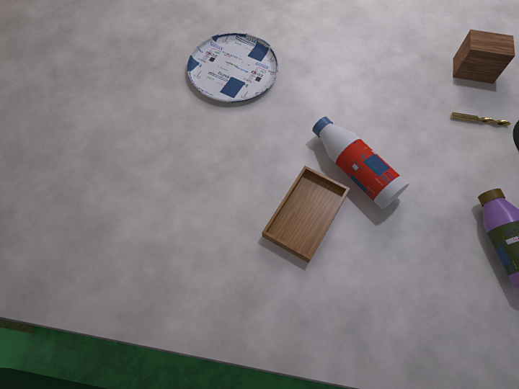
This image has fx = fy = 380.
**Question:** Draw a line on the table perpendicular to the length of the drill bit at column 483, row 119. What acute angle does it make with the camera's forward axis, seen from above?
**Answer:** approximately 11 degrees

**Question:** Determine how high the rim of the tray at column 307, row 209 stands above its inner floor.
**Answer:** approximately 1.3 centimeters

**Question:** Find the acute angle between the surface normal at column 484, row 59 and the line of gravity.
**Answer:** approximately 90 degrees

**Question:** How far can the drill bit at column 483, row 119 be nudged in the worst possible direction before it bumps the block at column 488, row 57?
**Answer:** approximately 7.9 centimeters

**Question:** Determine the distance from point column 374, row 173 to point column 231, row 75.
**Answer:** approximately 29.9 centimeters

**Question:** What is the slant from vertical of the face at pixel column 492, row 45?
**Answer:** approximately 90 degrees

